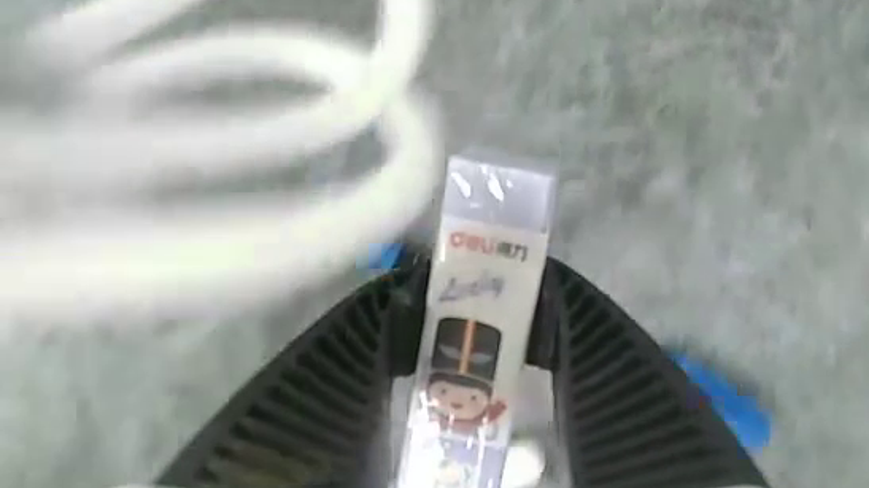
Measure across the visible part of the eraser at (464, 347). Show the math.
Actual size ≈ 1.8 cm
Opposite edges: (421, 340), (524, 358)
Size in the image = sqrt((524 - 421)^2 + (358 - 340)^2) = 105 px
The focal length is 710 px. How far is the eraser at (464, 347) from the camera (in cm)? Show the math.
Depth = focal length * actual size / size in the image = 710 * 1.8 / 105 = 12.2 cm
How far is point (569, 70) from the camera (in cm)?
17.9
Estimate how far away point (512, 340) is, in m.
0.122
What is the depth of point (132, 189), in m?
0.194
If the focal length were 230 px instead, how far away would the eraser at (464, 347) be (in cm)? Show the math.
Depth = focal length * actual size / size in the image = 230 * 1.8 / 105 = 3.9 cm
